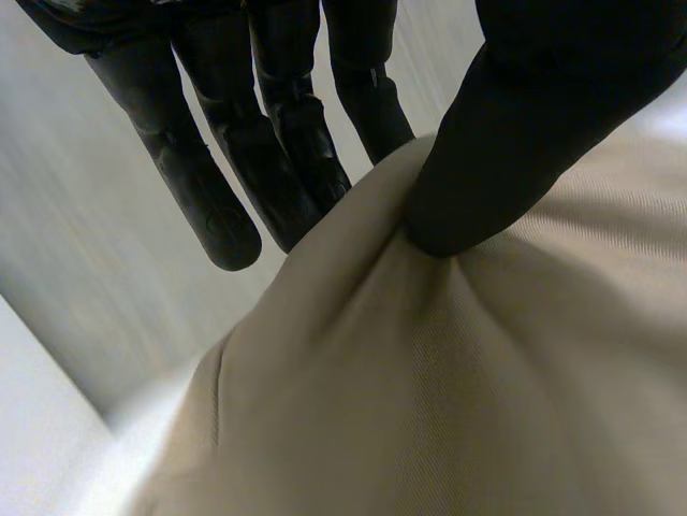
The actual distance between the spot at x=107, y=243 and the spot at x=47, y=413 is close to 19.3 cm.
The 3D distance between the spot at x=78, y=113 and the spot at x=150, y=240 comes to 15.7 cm.
The vector from the spot at x=113, y=429 to the spot at x=73, y=342 has a length of 12.0 cm.
The spot at x=150, y=240 has a depth from the camera of 50.6 cm.
Relative to the camera, the spot at x=78, y=113 sits at a depth of 46.2 cm.
